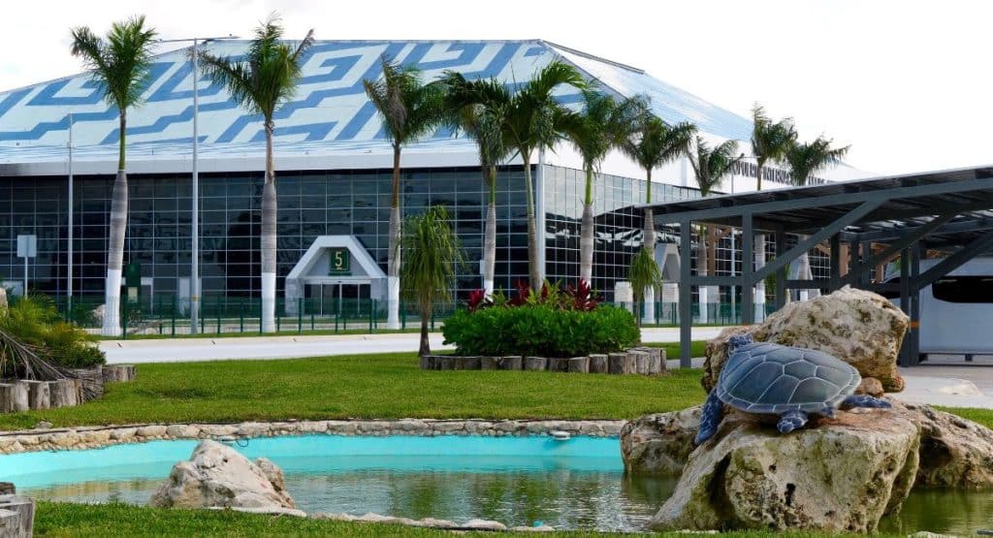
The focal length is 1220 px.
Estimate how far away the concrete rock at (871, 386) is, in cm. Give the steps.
Edge pixels: (856, 389), (884, 393)
Actual span ~ 27.0 cm
Span in the image = sqrt((884 - 856)**2 + (393 - 389)**2) = 28 px
Depth = focal length * actual span / span in the image = 1220 * 27.0 / 28 = 1176.4 cm
